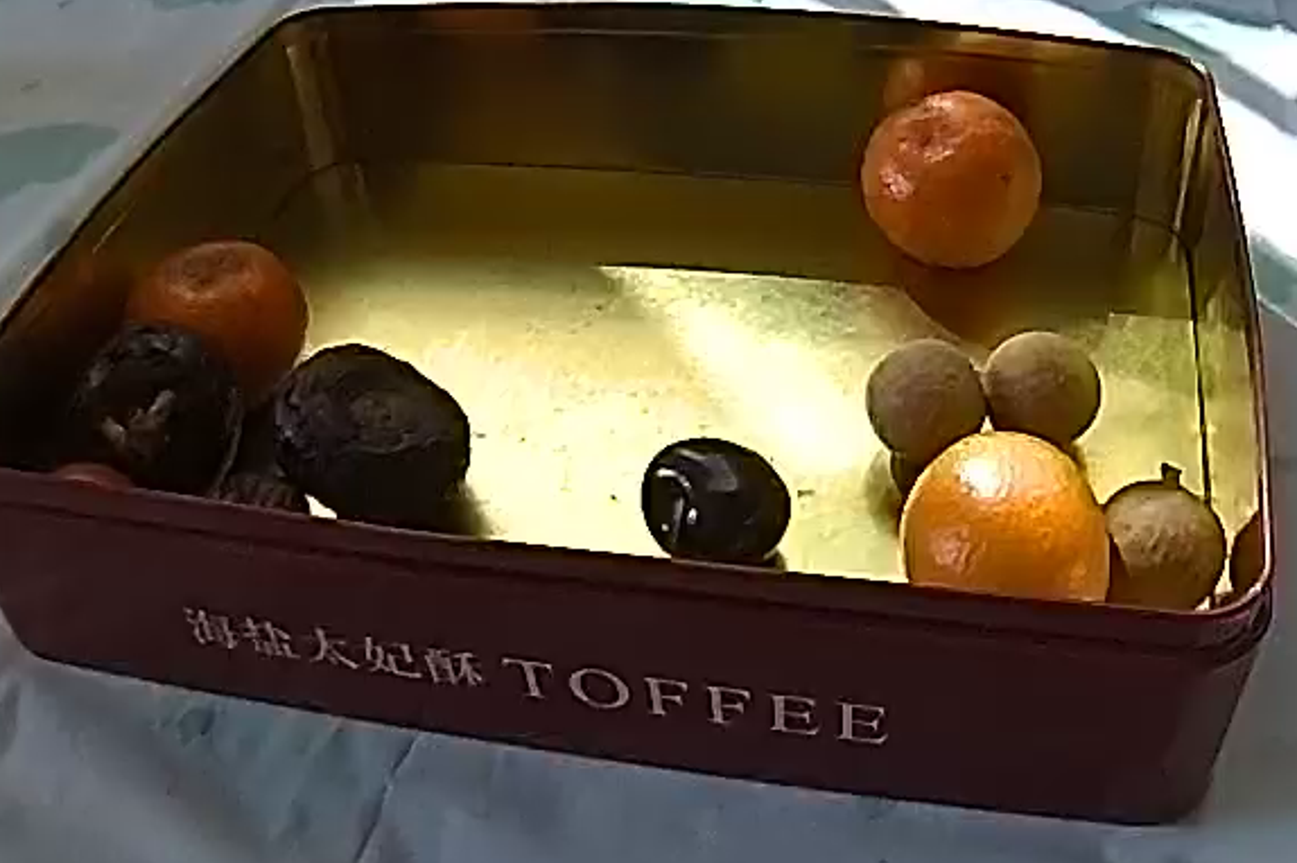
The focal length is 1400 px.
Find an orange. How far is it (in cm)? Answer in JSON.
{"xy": [997, 520], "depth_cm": 22.9}
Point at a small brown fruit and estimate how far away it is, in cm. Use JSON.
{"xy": [923, 398], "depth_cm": 26.9}
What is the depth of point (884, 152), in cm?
31.1
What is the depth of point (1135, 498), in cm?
24.0
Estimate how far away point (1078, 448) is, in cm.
28.4
